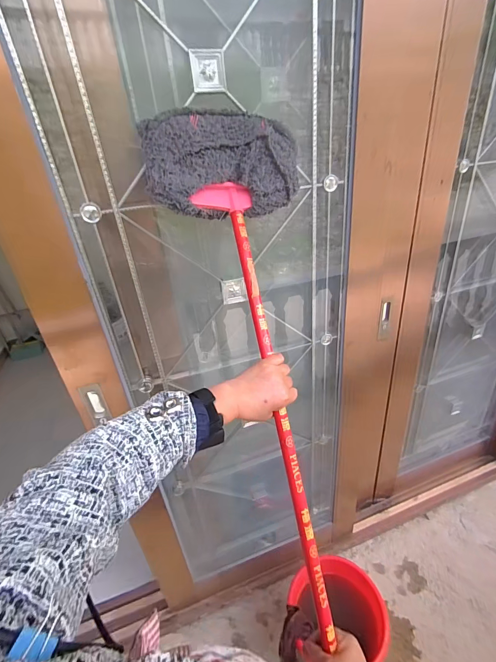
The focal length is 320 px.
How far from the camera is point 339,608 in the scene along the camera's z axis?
118.7 centimetres

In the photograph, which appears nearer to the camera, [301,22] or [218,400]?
[218,400]

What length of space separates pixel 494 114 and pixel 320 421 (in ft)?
3.586

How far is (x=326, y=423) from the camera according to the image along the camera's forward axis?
1.113m

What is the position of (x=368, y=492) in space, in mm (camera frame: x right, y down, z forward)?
(614, 818, 1632)

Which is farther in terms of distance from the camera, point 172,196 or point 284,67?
point 284,67

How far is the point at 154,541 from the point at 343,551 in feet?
2.934

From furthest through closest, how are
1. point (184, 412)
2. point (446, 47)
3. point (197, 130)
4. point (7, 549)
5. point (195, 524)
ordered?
point (195, 524), point (446, 47), point (197, 130), point (184, 412), point (7, 549)

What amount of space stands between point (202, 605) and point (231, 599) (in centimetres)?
12.9

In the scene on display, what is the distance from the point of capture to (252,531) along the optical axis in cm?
140.2

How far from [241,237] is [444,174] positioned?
69.5 cm

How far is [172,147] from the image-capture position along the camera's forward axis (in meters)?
0.531

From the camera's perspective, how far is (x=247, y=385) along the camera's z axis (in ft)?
1.650

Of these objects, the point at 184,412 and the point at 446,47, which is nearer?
the point at 184,412

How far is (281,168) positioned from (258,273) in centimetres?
30.8

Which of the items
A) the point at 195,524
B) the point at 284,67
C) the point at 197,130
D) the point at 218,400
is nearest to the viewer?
the point at 218,400

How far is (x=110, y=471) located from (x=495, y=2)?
1.263 meters

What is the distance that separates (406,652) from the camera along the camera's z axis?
1.273 metres

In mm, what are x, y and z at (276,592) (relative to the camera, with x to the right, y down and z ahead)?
(129, 1174, 1475)

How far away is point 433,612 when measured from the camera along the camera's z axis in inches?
54.86

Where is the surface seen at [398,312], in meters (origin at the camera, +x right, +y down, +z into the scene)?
(0.514, -0.063, 1.070)

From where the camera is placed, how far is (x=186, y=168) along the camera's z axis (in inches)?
21.29

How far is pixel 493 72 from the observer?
0.814 meters
